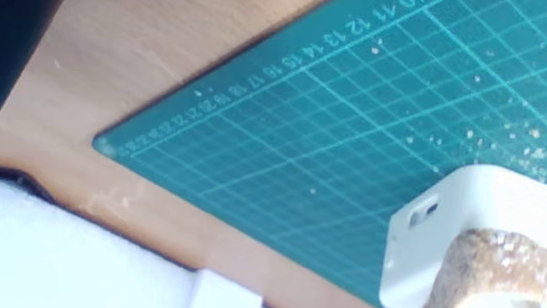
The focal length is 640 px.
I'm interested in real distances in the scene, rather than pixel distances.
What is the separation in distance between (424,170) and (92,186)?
0.271 metres

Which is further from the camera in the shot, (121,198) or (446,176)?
(121,198)

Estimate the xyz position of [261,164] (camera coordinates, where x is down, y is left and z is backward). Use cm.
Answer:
(0.7, 0.7, -41.1)

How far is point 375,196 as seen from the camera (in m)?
0.409

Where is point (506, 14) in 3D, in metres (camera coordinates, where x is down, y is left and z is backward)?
(-0.055, -0.093, -0.259)

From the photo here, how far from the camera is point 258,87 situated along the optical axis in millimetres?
341

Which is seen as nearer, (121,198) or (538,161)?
(538,161)

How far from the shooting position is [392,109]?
327 mm

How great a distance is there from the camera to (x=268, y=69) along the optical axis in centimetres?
32.5

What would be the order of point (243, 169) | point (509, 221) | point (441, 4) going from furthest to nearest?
1. point (243, 169)
2. point (509, 221)
3. point (441, 4)

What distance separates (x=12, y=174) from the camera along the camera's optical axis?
0.525 m

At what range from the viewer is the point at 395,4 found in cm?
26.8

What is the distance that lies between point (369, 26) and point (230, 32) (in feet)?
0.231

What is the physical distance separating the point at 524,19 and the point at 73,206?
16.34 inches

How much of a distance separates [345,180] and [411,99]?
95mm

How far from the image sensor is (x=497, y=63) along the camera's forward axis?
0.927ft

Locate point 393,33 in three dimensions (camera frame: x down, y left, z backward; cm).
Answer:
(-5.2, -5.2, -28.2)

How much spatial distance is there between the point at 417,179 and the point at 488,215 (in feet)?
0.181

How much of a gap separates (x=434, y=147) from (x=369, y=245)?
14.4cm

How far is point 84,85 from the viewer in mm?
388

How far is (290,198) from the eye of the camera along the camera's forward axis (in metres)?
0.440

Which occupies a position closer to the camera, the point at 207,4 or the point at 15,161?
the point at 207,4

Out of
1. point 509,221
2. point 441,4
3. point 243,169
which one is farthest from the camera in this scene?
point 243,169
